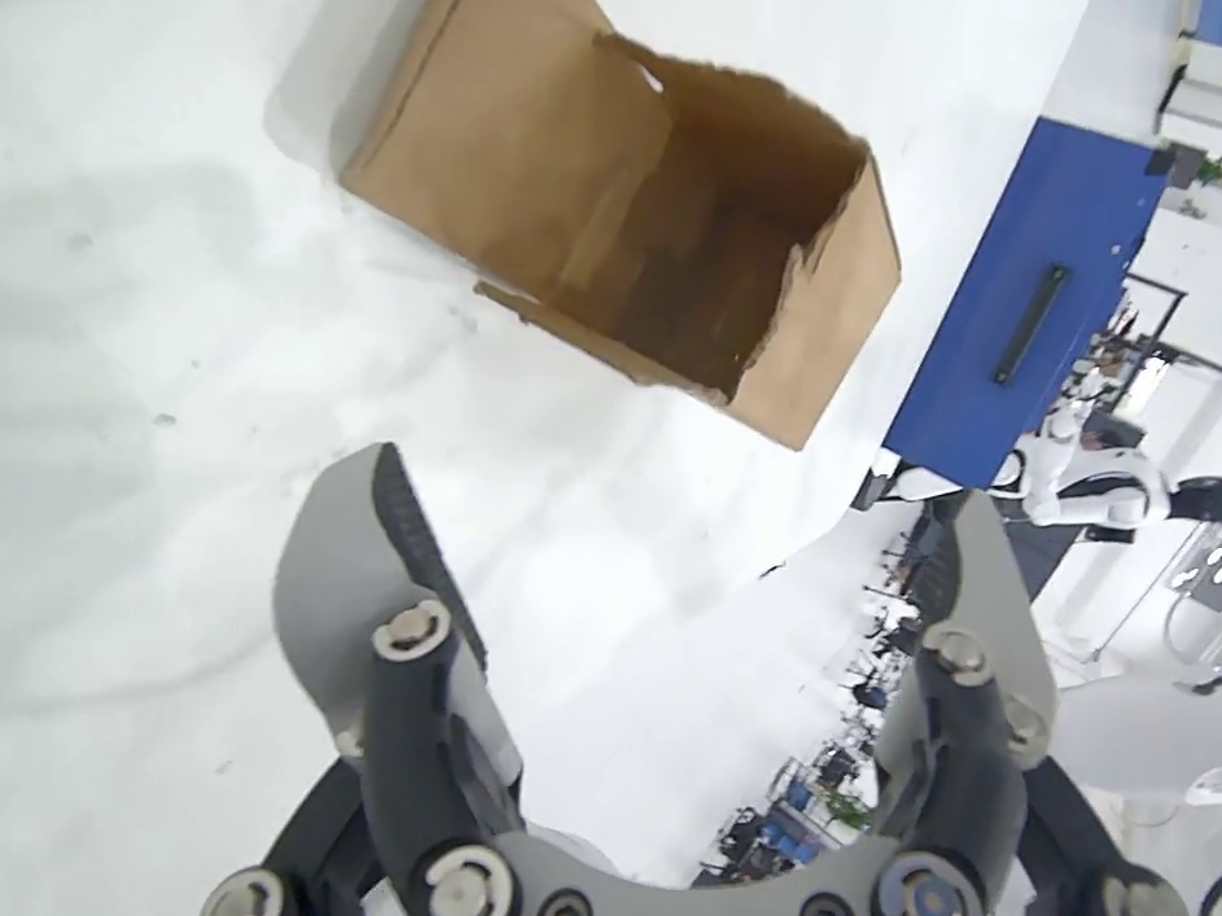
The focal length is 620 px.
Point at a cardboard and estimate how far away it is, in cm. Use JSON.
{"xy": [683, 220], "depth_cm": 24.4}
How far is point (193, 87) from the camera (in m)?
0.111
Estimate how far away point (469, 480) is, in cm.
22.4
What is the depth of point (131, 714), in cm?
16.1
